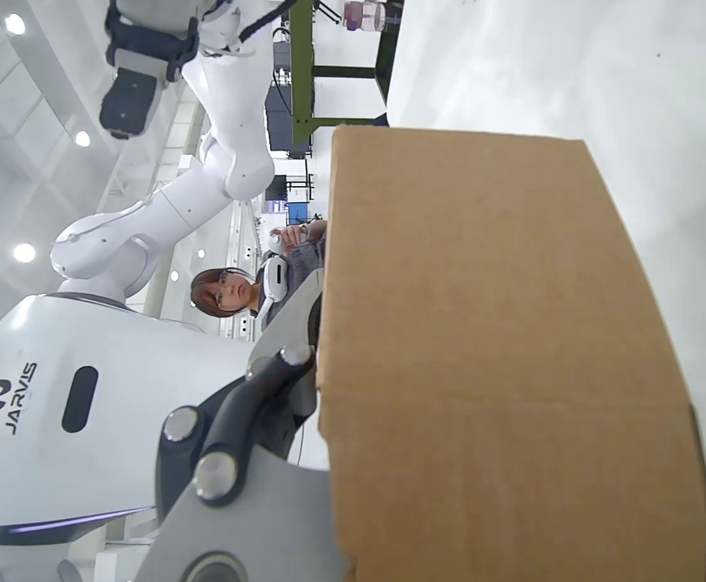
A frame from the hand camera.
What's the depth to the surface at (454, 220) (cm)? It's about 7.3 cm away.
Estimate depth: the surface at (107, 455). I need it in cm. 31.4 cm from the camera.
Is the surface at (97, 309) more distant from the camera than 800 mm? nope
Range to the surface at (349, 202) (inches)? Roughly 2.9 in from the viewpoint.
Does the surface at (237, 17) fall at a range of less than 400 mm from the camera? yep
